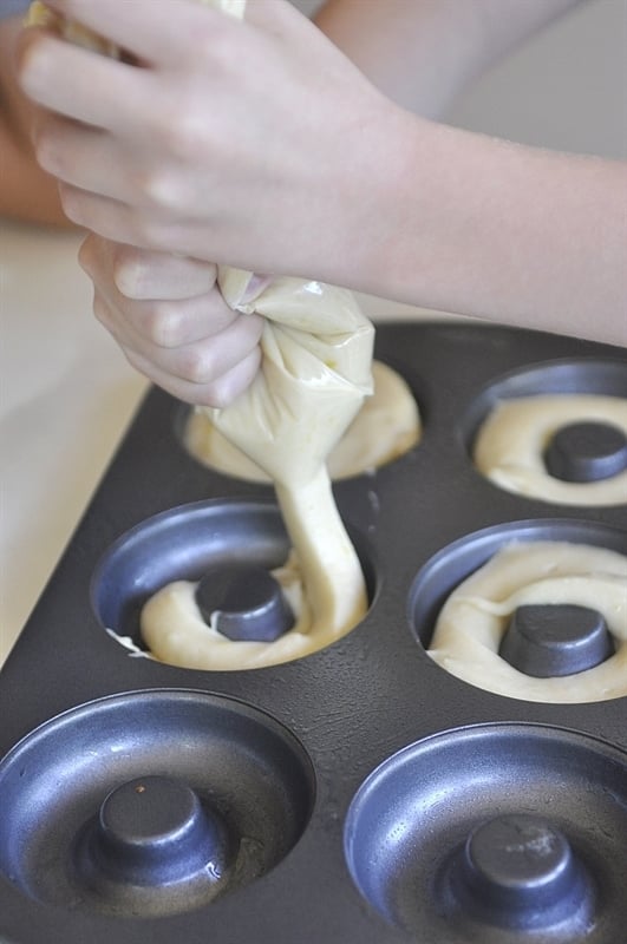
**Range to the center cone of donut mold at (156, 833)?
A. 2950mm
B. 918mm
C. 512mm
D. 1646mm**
C.

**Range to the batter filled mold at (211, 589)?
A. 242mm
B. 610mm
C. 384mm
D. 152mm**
B.

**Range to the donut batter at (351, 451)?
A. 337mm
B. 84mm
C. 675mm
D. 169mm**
C.

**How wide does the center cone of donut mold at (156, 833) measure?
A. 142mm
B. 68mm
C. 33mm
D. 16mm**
C.

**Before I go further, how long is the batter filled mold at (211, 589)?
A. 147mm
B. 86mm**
B.

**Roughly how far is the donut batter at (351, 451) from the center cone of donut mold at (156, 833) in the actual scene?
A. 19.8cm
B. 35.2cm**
A.

